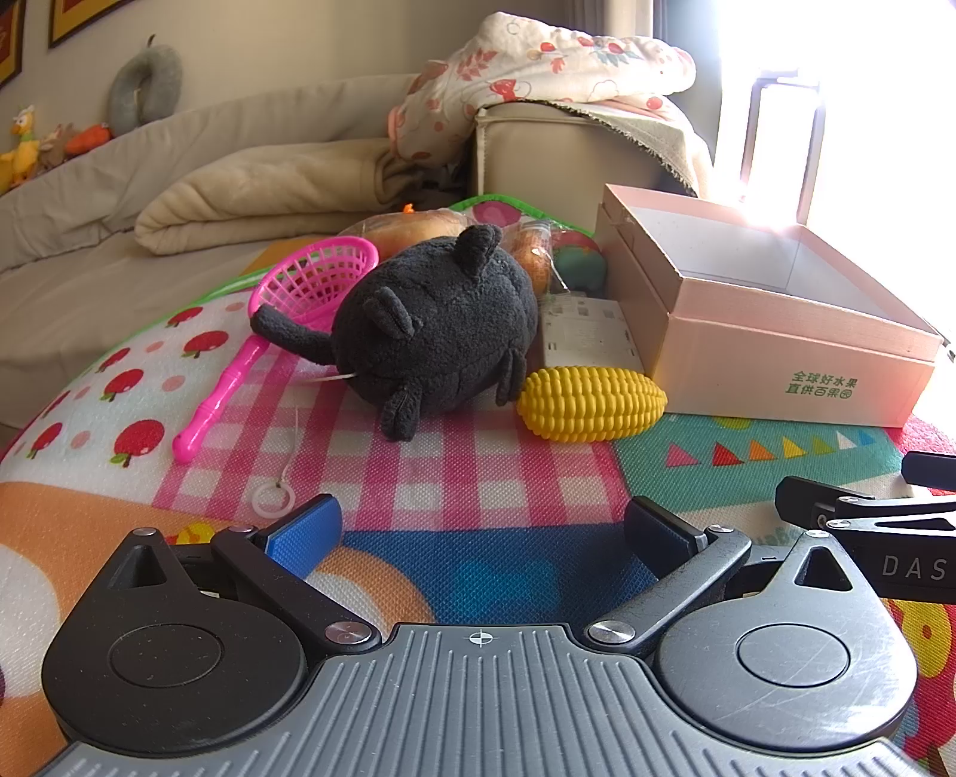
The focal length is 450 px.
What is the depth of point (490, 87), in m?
0.41
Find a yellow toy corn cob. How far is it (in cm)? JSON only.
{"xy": [592, 404], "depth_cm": 16.8}
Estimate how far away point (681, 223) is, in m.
0.32
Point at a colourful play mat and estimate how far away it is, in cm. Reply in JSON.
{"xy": [478, 479], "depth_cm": 16.7}
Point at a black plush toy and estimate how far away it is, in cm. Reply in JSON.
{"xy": [431, 335], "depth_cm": 15.7}
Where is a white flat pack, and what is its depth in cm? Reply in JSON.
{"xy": [589, 329], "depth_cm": 22.3}
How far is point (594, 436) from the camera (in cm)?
17.4
